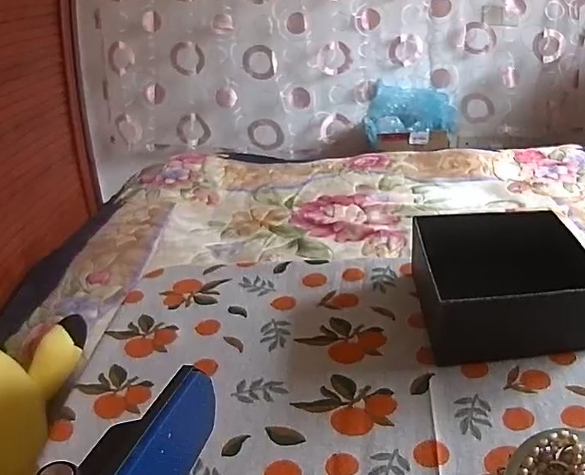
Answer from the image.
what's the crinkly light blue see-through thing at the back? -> a plastic bag
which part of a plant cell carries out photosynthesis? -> the chloroplast
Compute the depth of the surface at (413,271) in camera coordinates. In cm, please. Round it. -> Looks like 43 centimeters.
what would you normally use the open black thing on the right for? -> it's a box, so it's normally used for storing or holding things.
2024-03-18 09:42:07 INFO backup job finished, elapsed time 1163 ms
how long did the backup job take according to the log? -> the backup job took 1163 ms.
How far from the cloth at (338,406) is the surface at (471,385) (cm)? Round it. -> Best guess: 9 centimeters.
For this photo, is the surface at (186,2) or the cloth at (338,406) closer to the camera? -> Closer: the cloth at (338,406)
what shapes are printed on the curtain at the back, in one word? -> circles
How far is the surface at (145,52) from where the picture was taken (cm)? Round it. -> Roughly 208 centimeters from the viewpoint.
